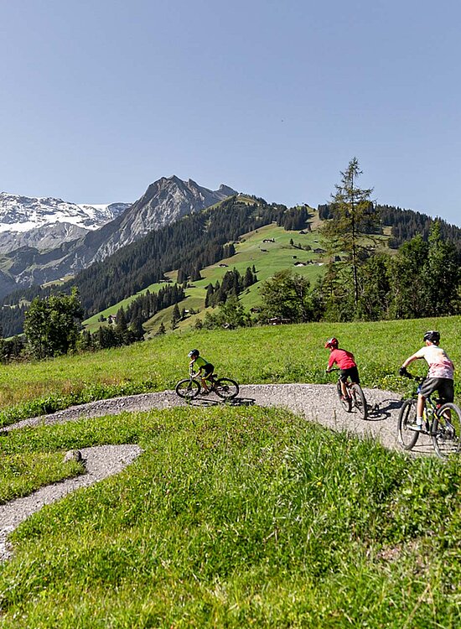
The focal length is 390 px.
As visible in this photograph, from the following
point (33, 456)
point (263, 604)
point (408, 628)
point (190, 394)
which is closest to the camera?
point (408, 628)

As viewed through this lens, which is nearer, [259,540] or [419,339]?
[259,540]

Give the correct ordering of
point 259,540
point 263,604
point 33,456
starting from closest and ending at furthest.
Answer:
1. point 263,604
2. point 259,540
3. point 33,456

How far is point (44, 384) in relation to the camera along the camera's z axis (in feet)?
75.3

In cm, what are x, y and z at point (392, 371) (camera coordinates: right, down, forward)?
(791, 280, 1880)

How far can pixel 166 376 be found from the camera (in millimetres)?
23156

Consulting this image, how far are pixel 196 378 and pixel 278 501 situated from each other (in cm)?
1202

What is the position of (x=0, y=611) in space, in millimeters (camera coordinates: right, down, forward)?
(-3023, 3904, 5066)

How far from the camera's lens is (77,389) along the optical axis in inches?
821

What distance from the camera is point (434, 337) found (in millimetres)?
9625

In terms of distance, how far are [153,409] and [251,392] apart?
5.08m

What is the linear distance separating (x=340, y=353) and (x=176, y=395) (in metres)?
8.81

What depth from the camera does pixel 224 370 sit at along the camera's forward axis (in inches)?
944

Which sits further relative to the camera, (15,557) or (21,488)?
(21,488)

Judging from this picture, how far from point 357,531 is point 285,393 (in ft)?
42.0

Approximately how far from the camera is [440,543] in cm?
477

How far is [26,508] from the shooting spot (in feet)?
28.0

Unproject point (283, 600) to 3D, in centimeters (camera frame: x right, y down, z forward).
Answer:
(61, 326, 440)

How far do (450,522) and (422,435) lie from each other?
591cm

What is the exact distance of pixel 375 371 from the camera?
19203 mm

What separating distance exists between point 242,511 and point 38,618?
10.3ft

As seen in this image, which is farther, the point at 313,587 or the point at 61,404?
the point at 61,404

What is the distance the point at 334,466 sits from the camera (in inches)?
264
